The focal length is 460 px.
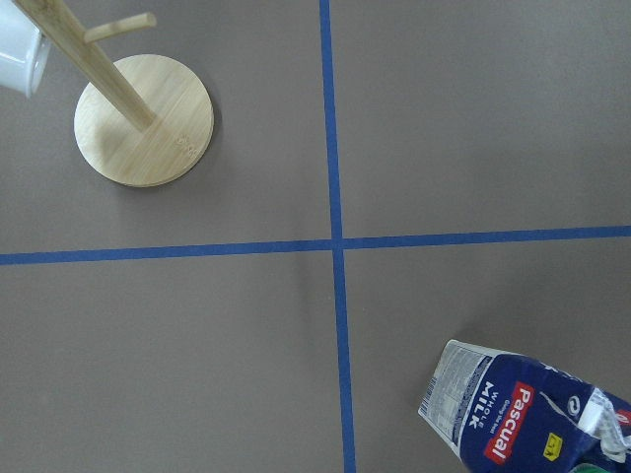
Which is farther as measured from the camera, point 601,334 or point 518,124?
point 518,124

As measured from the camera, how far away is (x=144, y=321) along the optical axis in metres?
0.404

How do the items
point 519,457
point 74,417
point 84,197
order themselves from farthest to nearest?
1. point 84,197
2. point 74,417
3. point 519,457

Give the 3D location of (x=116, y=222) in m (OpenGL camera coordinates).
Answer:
(-0.181, 0.015, -0.417)

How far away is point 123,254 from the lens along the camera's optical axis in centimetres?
41.3

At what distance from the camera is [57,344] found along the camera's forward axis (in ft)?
1.316

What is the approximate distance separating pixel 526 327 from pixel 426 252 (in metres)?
0.110

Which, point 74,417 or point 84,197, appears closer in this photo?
point 74,417

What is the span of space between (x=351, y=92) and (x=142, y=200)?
22.0 cm

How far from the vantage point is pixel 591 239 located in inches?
16.46

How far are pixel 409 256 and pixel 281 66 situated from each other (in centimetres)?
21.8

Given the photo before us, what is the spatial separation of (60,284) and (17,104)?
17.8 cm

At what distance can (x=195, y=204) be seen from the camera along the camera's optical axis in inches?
16.53

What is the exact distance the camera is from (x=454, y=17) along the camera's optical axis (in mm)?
449

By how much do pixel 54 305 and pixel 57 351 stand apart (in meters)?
0.040

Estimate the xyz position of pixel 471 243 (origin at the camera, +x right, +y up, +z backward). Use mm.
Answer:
(141, -4, -417)

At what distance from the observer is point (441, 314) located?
408 millimetres

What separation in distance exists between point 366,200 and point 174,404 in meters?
0.246

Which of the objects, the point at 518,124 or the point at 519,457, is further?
the point at 518,124

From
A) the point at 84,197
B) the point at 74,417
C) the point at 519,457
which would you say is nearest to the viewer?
the point at 519,457

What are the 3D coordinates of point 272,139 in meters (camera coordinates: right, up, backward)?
(-0.041, 0.093, -0.429)

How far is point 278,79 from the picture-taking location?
1.438 ft

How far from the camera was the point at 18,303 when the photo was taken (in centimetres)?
40.6
